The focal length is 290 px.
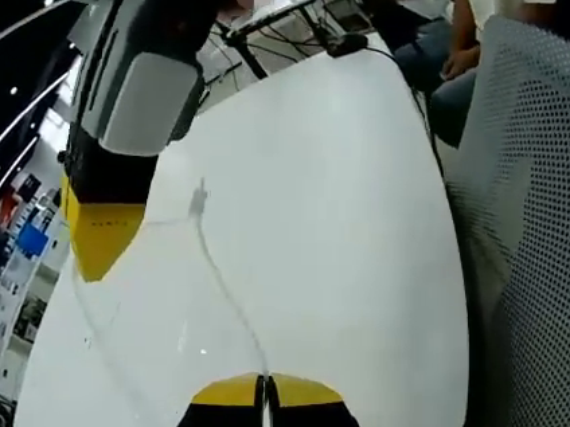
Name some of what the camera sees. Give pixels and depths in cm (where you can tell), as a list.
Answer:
- clear bag (179, 281)
- white table (334, 228): 28.5 cm

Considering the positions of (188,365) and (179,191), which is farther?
(179,191)

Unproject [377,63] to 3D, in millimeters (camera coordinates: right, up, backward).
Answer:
(175, 282, -461)

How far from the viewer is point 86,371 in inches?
14.37

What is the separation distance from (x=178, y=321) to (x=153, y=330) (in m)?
0.052

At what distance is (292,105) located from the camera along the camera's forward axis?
517 mm

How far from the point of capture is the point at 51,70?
3.433 metres

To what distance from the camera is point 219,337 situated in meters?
0.272

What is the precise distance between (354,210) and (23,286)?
2609 mm

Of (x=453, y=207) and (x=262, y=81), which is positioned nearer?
(x=453, y=207)

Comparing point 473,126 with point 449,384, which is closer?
point 449,384

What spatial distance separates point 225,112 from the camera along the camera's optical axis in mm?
722

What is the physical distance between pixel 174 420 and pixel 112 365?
18.9 cm

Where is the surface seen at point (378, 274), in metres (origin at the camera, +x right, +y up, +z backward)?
(0.080, -0.050, -0.228)

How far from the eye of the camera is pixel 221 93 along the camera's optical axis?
13.058 ft

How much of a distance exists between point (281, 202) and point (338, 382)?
0.225m

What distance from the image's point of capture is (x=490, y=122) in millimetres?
158

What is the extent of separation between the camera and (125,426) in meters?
0.248
